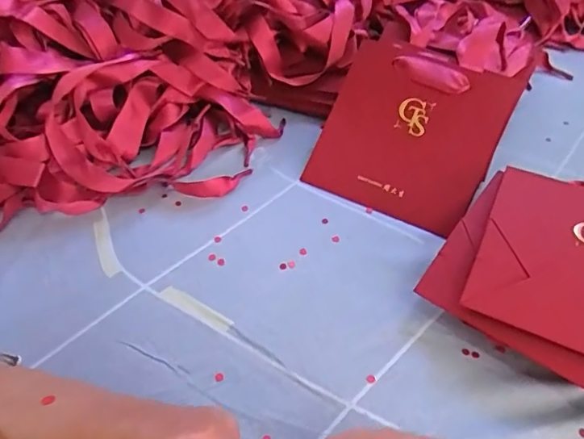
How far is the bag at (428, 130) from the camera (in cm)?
41.3
